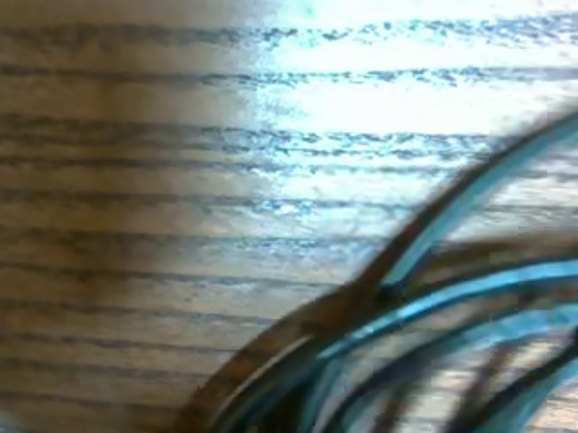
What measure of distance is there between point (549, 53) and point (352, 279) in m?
0.04

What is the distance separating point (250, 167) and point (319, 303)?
0.02 metres

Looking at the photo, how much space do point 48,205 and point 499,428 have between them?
0.08 meters

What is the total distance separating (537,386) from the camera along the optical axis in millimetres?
103

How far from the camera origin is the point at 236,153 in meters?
0.09

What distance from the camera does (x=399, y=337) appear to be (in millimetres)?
96

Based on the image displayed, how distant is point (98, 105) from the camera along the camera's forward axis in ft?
0.26

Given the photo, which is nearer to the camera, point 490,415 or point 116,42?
point 116,42

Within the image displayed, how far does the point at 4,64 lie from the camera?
7.7 cm

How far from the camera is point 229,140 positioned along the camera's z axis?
8.5 centimetres

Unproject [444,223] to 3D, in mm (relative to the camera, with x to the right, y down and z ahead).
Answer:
(23, 1, 94)

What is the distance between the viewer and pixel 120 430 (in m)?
0.09

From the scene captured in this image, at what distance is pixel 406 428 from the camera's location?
0.327 feet

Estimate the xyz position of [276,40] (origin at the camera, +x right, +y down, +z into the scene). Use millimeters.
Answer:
(-2, -24, 84)

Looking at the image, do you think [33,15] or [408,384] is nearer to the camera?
[33,15]

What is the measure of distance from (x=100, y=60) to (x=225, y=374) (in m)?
0.05

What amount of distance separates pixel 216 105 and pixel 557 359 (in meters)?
0.07

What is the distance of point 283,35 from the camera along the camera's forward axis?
0.276 feet

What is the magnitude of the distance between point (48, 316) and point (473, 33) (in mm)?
74

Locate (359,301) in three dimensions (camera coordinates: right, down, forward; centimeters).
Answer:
(1.1, 1.3, 9.4)
